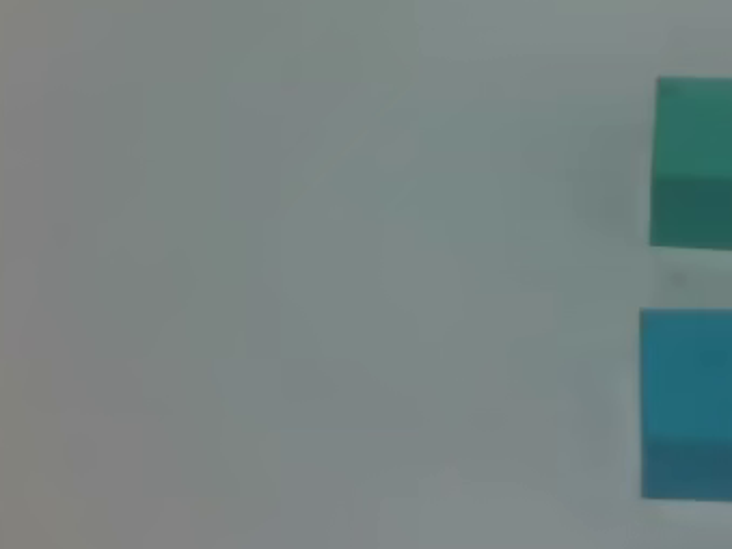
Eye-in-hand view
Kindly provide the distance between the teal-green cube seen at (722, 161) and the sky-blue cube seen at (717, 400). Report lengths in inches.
About 3.3 in, straight-line.
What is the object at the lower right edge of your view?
It is a blue block, partly cut off by the edge of the picture.
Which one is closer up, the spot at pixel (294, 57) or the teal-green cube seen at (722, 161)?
The teal-green cube seen at (722, 161) is nearer.
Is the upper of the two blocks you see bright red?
No, the upper block is green, not red.
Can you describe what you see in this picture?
I see a mostly empty, plain greyish surface with a green block and a blue block partly in view along the right edge.
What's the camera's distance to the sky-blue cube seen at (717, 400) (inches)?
Close to 13.8 in.
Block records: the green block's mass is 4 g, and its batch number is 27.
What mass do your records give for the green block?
4 g
